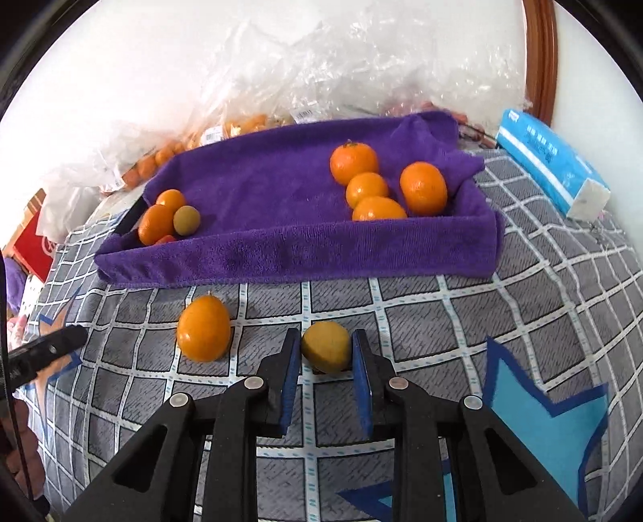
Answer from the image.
Guess how far the point at <367, 262> is from the lens. [millimeters] Just the number. 143
Does the point at <254, 111> lie beyond 130 millimetres of the camera? True or false? True
Say the depth of the point at <512, 130>. [millimeters] Just the number. 202
At what distance from the camera does the point at <434, 211> appear in millimeters? Just the number. 157
If I'm looking through this camera, how far away is the point at <233, 447> in millimeters? Just the number. 48
Which one is more distant from the lens: the point at <385, 402> or the point at <227, 194>? point at <227, 194>
I need the actual distance from the point at <227, 194> to the point at <385, 402>, not the on-screen one. [millimeters] Just the number. 238
In the actual world, the point at <233, 447> is how far from the point at <434, 211> in millimeters? Just the number. 170
